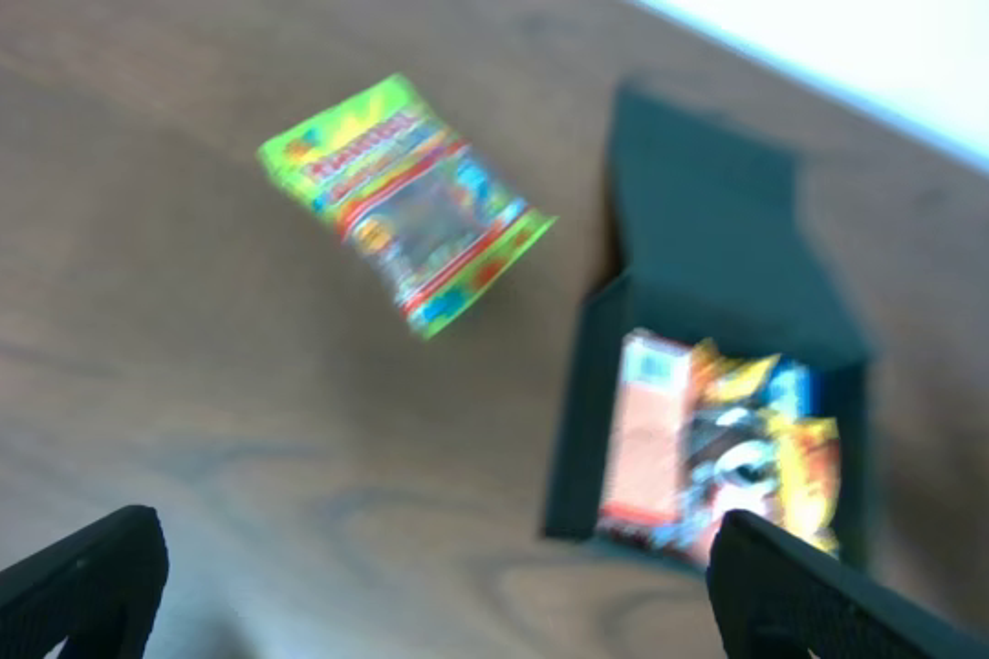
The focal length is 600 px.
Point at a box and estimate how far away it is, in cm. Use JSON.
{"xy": [724, 282], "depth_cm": 42.4}
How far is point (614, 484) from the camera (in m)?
0.38
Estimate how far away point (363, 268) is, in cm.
44.1
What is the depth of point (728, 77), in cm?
58.9
